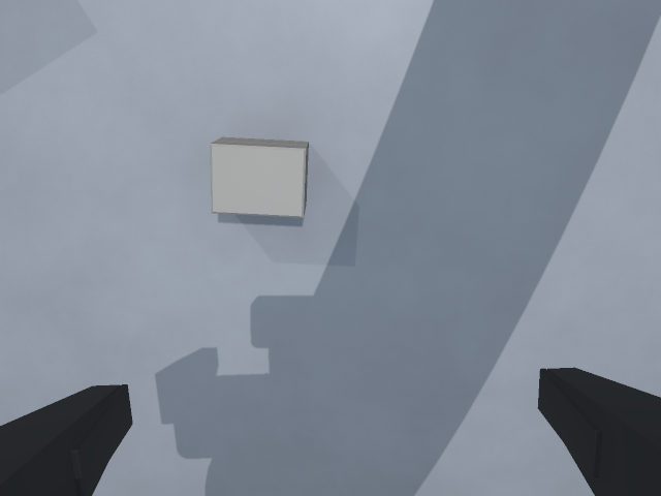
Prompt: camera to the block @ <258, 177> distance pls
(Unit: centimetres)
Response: around 27 centimetres

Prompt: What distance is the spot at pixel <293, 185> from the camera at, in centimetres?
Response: around 27 centimetres

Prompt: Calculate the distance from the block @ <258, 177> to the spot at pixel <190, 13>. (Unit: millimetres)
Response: around 93 millimetres

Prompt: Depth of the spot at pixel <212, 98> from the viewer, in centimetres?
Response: around 29 centimetres

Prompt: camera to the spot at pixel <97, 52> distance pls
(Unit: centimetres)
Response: around 28 centimetres

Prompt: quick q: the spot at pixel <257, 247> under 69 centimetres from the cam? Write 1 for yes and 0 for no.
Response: 1

